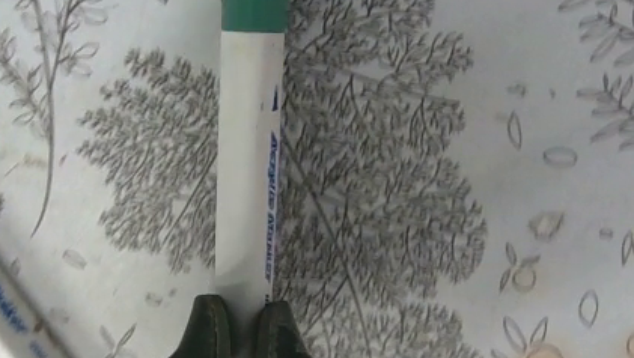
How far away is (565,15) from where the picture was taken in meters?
0.147

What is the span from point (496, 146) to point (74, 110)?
9.5 cm

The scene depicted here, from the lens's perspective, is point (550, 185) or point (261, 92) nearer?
point (261, 92)

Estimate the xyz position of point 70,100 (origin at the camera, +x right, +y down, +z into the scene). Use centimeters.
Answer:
(-5.6, -1.8, 14.3)

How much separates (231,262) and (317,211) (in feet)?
0.088

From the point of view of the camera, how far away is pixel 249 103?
0.129 meters

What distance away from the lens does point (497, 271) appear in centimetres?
15.8

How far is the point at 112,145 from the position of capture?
0.480 ft

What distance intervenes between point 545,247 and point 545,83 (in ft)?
0.124

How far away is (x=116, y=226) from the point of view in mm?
150

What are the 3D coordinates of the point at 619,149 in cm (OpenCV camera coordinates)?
(6.7, -0.6, 15.3)

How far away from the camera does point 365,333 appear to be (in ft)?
0.523

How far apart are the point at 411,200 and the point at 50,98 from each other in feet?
0.280

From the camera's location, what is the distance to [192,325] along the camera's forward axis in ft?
0.382

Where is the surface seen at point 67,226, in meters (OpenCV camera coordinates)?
(-0.060, 0.011, 0.150)

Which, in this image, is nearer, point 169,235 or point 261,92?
point 261,92

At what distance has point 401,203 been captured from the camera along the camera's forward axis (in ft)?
0.502

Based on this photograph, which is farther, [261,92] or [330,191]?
[330,191]

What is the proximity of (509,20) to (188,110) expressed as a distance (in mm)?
72

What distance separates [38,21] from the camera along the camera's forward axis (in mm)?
140

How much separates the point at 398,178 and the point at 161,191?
54 millimetres
